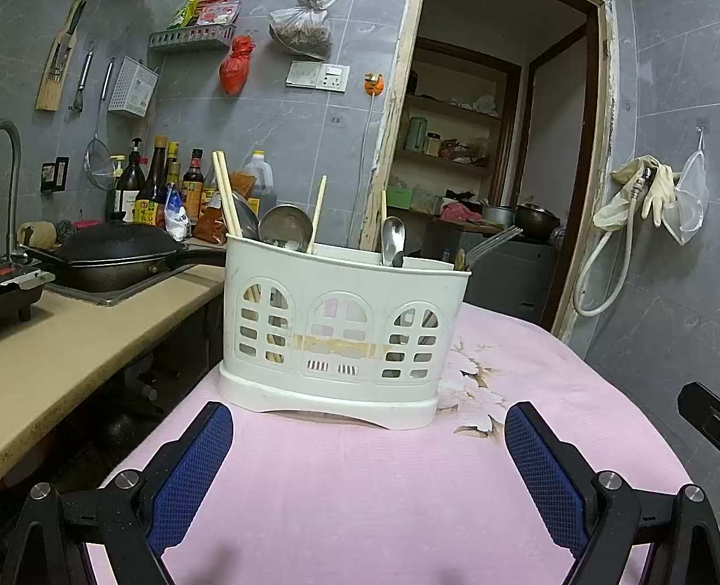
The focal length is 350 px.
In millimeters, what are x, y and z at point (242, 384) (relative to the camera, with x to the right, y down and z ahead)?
(-90, 70, 250)

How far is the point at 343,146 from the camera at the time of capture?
91.7 centimetres

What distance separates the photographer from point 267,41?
0.82 metres

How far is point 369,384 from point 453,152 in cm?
221.3

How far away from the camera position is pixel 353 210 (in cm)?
96.6

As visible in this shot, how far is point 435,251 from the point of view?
5.224 ft

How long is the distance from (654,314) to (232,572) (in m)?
1.09

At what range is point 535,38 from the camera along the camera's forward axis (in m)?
1.54

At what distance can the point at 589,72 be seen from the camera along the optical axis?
0.89m

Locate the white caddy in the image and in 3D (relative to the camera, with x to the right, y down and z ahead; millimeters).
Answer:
[346, 326], at (-9, 23, 235)

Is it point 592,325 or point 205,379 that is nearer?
point 205,379

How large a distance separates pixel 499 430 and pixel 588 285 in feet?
3.19

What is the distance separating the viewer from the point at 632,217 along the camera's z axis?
77.1 centimetres

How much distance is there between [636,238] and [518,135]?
1372 mm

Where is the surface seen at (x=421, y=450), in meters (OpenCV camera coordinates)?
(0.045, 0.116, 0.235)

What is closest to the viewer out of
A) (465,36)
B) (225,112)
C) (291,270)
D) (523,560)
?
(523,560)

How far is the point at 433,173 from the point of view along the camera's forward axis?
2195mm

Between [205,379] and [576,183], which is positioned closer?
[205,379]
